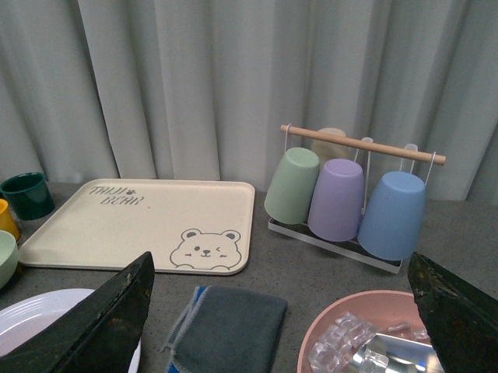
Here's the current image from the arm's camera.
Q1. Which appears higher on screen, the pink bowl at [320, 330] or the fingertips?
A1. The fingertips are higher in the 2D image.

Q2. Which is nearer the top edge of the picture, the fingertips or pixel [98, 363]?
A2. The fingertips are nearer the top of the picture than pixel [98, 363].

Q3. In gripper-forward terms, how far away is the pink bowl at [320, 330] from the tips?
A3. Roughly 12.3 cm ahead of the tips.

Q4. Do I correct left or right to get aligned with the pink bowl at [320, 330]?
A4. Right, I think.

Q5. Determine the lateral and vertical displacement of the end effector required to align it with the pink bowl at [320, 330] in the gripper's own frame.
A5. The gripper should go 6.3 cm to the right and 20.9 cm down.

